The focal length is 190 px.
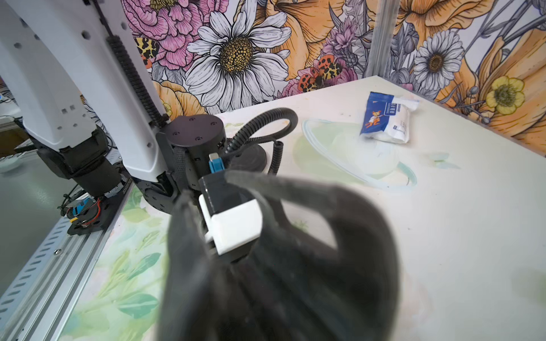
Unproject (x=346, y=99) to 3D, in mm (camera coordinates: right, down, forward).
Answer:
(218, -205, 529)

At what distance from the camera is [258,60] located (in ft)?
1.865

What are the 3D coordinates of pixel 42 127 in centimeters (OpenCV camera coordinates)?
(-30.3, -6.5, 25.7)

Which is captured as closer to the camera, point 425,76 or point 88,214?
point 88,214

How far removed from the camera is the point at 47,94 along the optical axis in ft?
0.776

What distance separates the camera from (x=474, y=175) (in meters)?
0.291

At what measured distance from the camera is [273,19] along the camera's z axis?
0.515 metres

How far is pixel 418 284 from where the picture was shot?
0.205m

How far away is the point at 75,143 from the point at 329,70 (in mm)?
653

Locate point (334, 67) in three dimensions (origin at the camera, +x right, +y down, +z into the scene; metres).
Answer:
(0.214, -0.335, 0.617)

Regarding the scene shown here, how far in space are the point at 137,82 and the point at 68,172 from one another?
258mm

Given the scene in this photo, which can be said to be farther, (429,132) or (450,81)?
(450,81)

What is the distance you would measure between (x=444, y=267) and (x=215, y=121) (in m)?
0.296

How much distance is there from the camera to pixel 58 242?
1.082ft

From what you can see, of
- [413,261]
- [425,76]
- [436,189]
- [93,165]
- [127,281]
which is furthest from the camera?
[425,76]

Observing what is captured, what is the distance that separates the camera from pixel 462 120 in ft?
1.259

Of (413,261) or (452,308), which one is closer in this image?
(452,308)

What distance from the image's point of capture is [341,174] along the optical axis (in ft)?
1.105

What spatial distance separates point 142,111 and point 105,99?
3.0 centimetres

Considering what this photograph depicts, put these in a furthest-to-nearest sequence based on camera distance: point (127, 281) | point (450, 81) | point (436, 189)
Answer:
1. point (450, 81)
2. point (436, 189)
3. point (127, 281)

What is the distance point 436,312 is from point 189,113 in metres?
0.686

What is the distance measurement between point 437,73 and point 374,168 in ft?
1.113

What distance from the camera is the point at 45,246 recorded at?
32.8 centimetres
